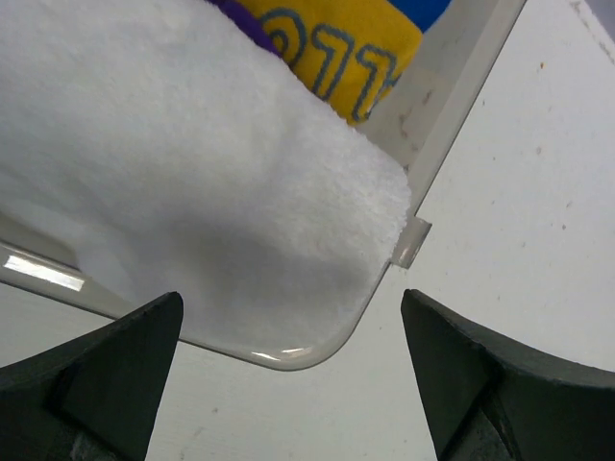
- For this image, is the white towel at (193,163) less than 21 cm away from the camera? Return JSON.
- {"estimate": true}
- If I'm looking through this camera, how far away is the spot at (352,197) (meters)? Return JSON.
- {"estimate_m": 0.162}
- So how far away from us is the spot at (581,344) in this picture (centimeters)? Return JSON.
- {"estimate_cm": 51.1}
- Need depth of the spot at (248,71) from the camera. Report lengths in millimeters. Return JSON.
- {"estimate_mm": 156}
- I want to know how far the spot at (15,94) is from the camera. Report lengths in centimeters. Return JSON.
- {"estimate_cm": 12.9}
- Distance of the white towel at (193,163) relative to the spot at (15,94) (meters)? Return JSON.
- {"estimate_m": 0.063}
